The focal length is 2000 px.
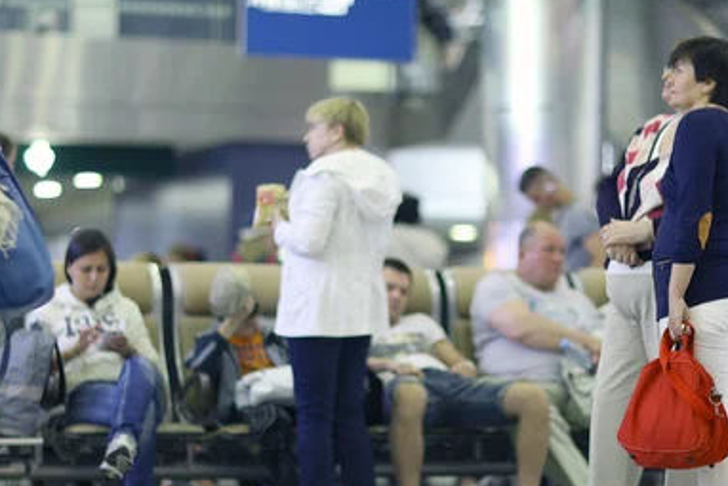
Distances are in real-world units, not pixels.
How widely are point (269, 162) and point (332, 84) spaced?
124 centimetres

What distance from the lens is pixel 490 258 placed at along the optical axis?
15.5 m

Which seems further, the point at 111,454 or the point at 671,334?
the point at 111,454

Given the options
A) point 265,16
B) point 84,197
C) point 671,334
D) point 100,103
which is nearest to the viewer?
point 671,334

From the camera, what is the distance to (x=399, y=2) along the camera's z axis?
52.0 ft

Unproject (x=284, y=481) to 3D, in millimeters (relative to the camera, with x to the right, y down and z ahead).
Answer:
(-335, 1009, 8498)

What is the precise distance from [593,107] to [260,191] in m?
7.99

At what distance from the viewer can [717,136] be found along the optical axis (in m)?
6.24

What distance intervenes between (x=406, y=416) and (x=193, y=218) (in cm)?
1444

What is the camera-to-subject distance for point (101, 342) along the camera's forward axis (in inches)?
329

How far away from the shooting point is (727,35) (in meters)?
16.1

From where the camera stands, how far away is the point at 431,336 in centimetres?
911

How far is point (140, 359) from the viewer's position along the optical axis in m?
8.04

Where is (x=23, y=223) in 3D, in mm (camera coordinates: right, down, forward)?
(-822, -46, 4878)

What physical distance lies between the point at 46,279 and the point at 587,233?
707 cm

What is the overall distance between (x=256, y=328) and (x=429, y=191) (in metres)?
15.0

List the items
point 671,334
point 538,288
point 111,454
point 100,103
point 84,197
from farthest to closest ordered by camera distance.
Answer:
point 84,197, point 100,103, point 538,288, point 111,454, point 671,334

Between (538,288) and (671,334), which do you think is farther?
(538,288)

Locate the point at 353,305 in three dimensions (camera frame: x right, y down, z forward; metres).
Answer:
(-0.04, 0.24, 7.72)

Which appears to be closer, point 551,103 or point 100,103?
point 551,103

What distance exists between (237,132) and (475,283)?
1179 centimetres

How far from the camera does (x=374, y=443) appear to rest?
853 cm

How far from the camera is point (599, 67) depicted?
15807 mm
